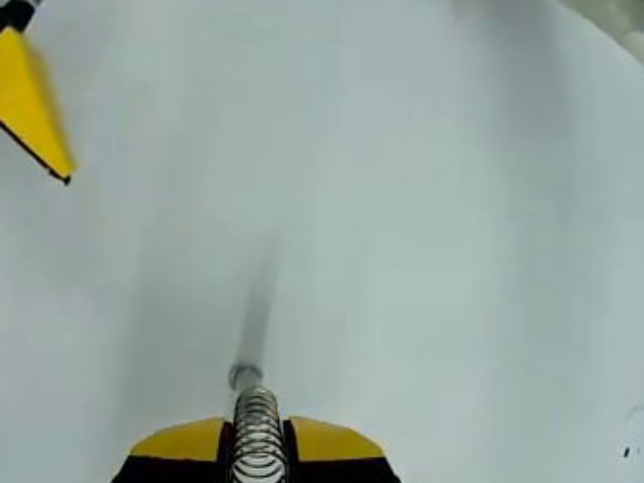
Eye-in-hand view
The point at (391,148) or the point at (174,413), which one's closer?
the point at (174,413)
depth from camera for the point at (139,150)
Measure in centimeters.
20.0 centimeters
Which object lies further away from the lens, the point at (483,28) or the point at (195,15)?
the point at (483,28)
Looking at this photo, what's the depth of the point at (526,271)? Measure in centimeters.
25.4 centimeters
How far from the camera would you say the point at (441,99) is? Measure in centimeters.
26.1 centimeters
